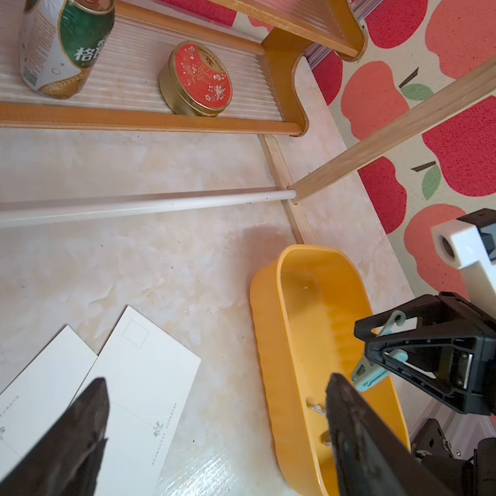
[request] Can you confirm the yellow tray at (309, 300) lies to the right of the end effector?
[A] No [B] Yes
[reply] B
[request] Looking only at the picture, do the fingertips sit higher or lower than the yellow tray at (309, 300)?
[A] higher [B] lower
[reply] B
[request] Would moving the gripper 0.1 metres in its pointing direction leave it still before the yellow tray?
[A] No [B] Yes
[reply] B
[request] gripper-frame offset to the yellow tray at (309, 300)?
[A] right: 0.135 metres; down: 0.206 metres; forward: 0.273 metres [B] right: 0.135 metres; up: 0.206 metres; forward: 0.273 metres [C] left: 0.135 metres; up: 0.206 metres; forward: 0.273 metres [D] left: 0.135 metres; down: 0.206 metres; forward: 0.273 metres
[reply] A
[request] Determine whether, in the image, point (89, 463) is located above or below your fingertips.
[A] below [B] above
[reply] A
